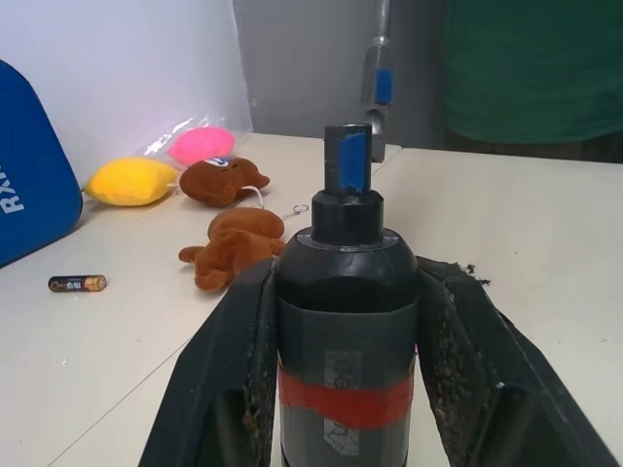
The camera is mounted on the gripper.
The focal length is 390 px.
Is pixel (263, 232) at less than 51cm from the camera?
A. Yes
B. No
A
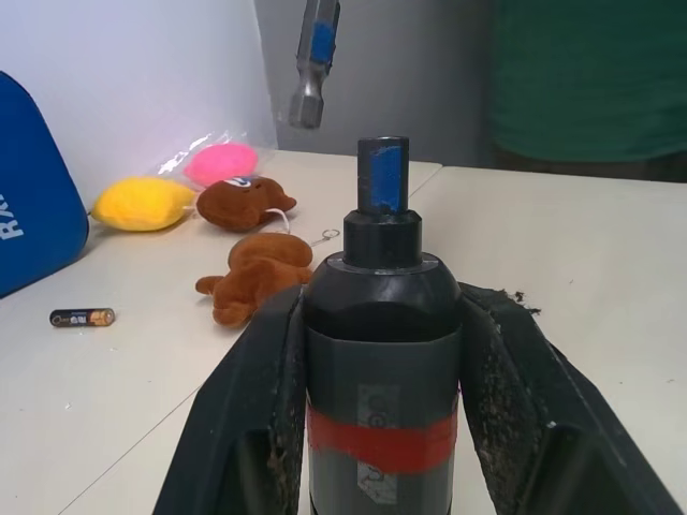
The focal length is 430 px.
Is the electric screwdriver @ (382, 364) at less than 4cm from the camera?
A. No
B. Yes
A
